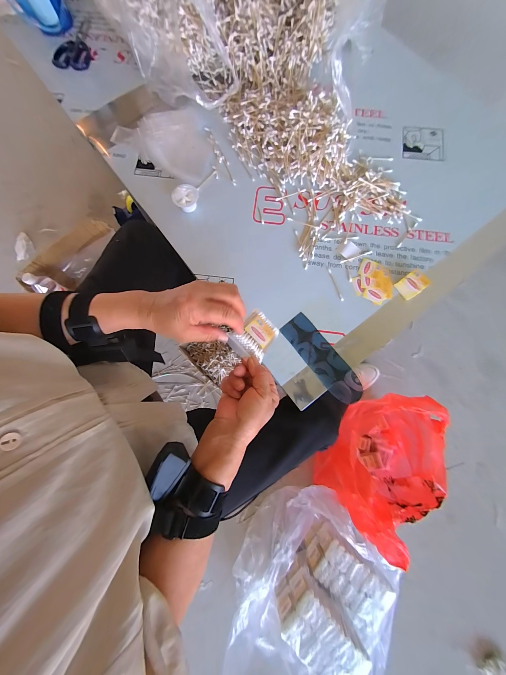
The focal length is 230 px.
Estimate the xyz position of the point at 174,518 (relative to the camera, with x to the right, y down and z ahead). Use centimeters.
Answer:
(-8.2, 19.0, 24.5)

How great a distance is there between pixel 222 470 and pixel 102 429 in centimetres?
13.2

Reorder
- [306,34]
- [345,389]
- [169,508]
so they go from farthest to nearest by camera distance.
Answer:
[306,34], [345,389], [169,508]

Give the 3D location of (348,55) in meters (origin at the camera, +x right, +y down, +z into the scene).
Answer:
(0.224, -0.660, 0.547)

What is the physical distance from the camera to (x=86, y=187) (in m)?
1.088

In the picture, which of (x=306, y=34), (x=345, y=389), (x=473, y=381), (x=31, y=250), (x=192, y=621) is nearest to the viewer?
(x=345, y=389)

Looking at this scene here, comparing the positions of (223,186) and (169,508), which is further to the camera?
(223,186)

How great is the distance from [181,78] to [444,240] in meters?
0.668

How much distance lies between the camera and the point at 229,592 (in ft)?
2.298

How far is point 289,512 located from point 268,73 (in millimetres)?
1103

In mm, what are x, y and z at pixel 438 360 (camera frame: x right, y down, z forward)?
(731, 92, 920)

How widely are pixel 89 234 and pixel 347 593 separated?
1.410m

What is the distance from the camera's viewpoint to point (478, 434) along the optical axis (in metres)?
0.840

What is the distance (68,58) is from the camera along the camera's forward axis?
0.589m

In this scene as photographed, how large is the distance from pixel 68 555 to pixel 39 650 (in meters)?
0.038

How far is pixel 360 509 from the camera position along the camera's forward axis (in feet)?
1.844

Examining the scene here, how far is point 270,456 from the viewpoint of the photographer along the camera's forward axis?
1.299 feet

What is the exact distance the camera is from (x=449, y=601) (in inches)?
35.09

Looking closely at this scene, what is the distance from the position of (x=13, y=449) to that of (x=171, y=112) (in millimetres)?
719

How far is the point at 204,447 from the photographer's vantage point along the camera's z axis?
0.280 m

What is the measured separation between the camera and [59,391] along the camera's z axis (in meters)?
0.204

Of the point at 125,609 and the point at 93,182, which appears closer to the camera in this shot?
the point at 125,609

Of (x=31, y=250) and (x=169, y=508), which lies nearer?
(x=169, y=508)
